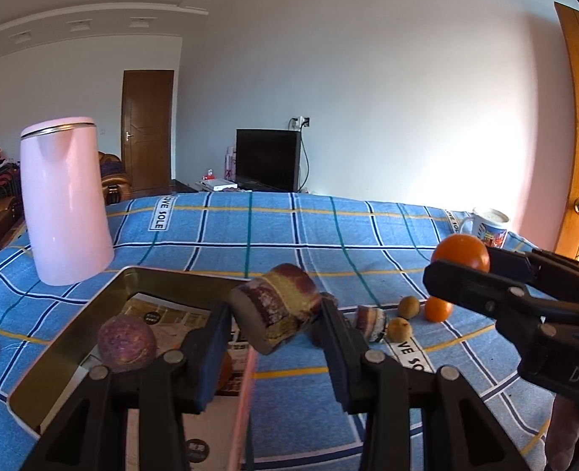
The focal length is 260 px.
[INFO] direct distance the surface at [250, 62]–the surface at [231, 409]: 261 centimetres
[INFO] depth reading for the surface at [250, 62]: 204 centimetres
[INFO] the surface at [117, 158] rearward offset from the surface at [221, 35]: 65 centimetres
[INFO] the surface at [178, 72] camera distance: 344 centimetres
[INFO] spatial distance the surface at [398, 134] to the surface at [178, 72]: 397 centimetres
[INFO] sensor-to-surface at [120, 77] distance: 281 centimetres
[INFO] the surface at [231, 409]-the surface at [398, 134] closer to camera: the surface at [231, 409]
